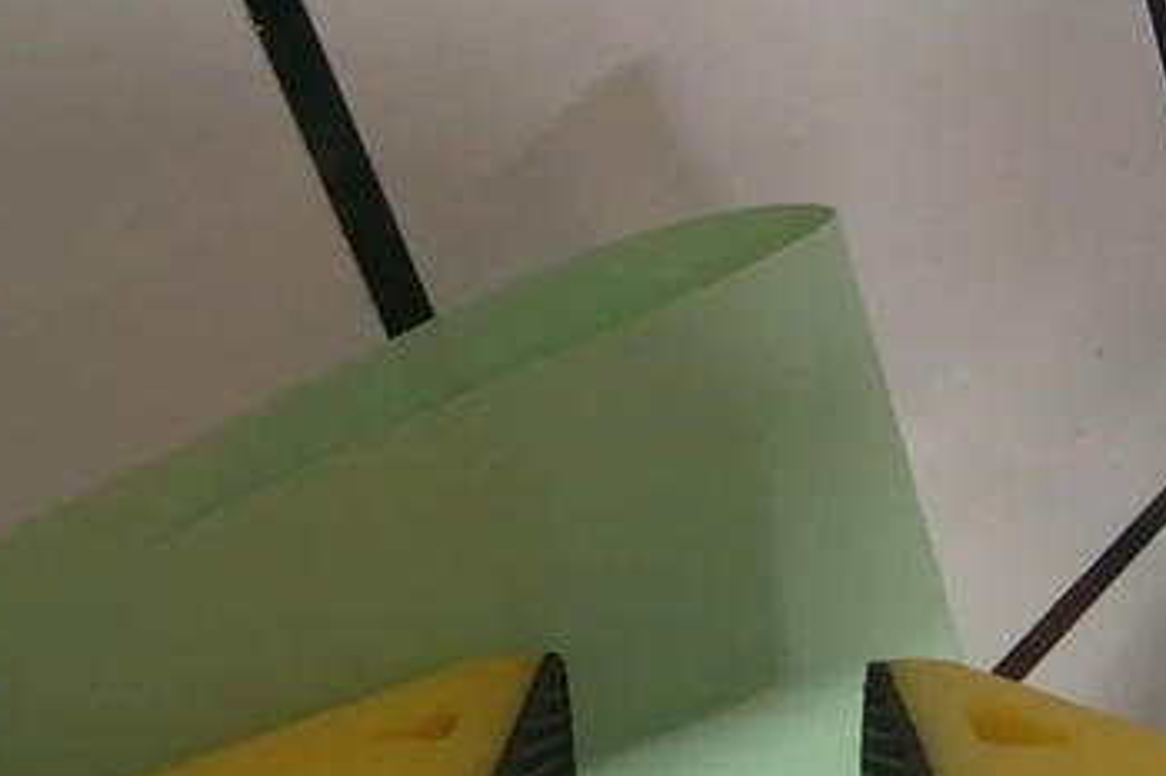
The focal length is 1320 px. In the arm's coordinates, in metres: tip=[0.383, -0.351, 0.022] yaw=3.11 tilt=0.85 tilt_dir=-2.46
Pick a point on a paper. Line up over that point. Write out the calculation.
Paper: pixel (471, 497)
Going straight down, the gripper lands at: (627, 685)
Gap right in the image ~ -0.014 m
Gap up in the image ~ 0.017 m
Image right, in the arm's axes = (cos(yaw), sin(yaw)) = (cos(3.11), sin(3.11)) = (-1.000, 0.032)
Image up, in the arm's axes = (-sin(yaw), cos(yaw)) = (-0.032, -1.000)
Move = gap right * image right + gap up * image up = -0.014 * (-1.000, 0.032) + 0.017 * (-0.032, -1.000) = (0.013, -0.017) m
Goal = tip + move = (0.383, -0.351) + (0.013, -0.017) = (0.396, -0.368) m
Distance to move = sqrt(0.013**2 + (-0.017)**2) = 0.021 m
Lined up before moving (within 0.02 m)? 0.021 >= 0.02, so no
